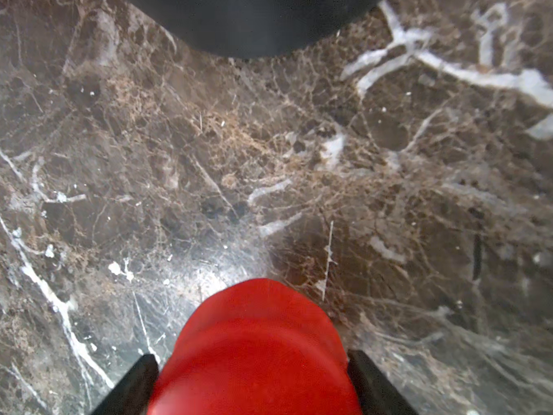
Prompt: Say the depth of the red lid at (x=256, y=392). (in cm) Just the number.
Response: 6.6

Prompt: Say the depth of the spot at (x=263, y=271). (in cm) Just the number.
Response: 13.9

Prompt: Say the depth of the spot at (x=76, y=36). (in cm) Just the number.
Response: 16.7

Prompt: Say the depth of the spot at (x=334, y=75). (in cm) Just the number.
Response: 12.5

